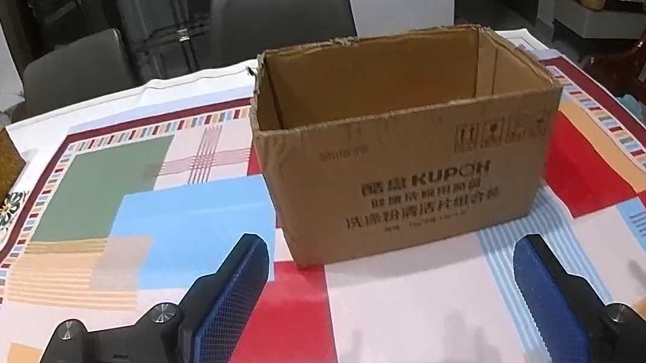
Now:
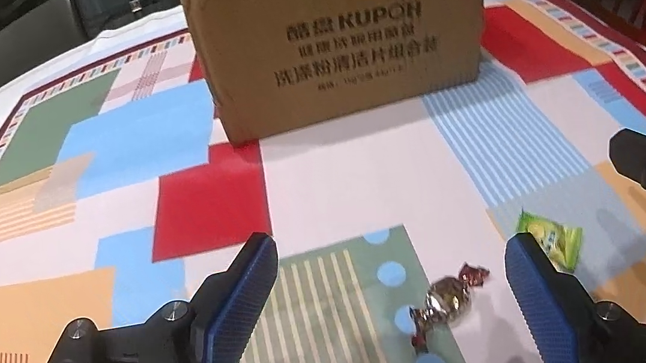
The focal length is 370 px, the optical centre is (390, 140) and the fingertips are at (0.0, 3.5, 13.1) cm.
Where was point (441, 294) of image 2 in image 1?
out of view
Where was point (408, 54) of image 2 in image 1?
[471, 201]
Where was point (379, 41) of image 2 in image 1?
[447, 194]
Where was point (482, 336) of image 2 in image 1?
out of view
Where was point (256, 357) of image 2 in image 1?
out of view
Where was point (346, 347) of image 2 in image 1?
out of view
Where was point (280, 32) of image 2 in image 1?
[355, 188]
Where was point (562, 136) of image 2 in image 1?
[596, 276]
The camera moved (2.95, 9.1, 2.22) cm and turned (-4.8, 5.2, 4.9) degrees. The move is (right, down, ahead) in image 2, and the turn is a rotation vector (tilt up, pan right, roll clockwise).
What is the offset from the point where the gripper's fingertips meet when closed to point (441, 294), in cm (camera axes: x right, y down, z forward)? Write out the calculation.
Match in image 1: out of view, so can't triangulate
Estimated depth ≈ 18.4 cm
Right of the camera ≈ 2.7 cm
Down from the camera ≈ 8.2 cm
Offset = (right, down, depth) - fingertips = (2.7, 8.2, 18.4) - (0.0, 3.5, 13.1) = (2.7, 4.7, 5.3) cm
Would closing now pinch that exact spot? no
